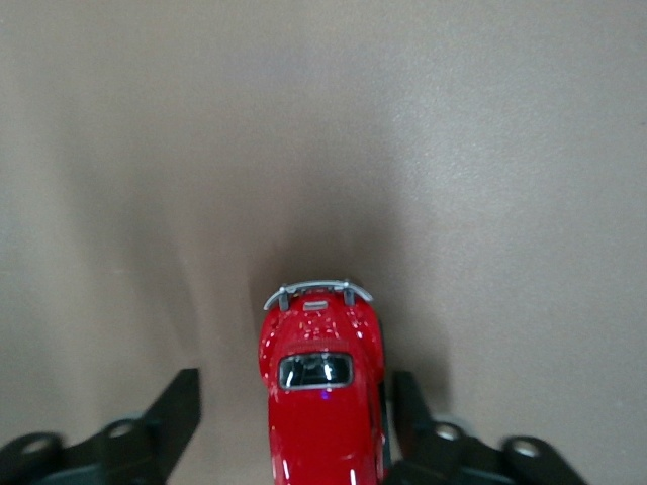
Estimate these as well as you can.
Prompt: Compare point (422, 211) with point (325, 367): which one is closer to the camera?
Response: Of the two, point (422, 211) and point (325, 367), the one nearest the camera is point (325, 367).

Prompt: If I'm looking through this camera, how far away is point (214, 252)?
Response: Point (214, 252) is at a depth of 6.1 inches.

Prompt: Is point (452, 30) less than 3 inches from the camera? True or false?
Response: False

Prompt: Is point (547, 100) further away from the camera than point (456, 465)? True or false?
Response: True

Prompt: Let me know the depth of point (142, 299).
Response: The camera depth at point (142, 299) is 6.3 inches.

